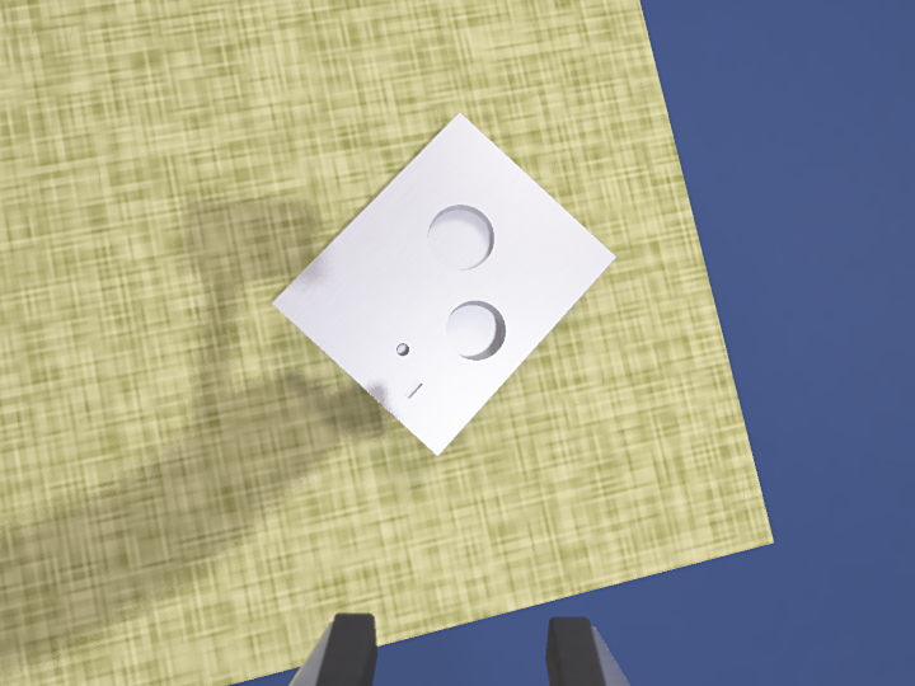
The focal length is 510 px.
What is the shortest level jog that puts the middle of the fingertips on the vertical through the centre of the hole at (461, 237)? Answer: 0.131 meters
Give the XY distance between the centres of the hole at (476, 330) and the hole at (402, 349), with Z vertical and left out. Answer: 0.045 meters
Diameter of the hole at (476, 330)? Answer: 0.036 meters
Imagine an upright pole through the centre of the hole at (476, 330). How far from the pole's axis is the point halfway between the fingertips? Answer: 0.078 meters
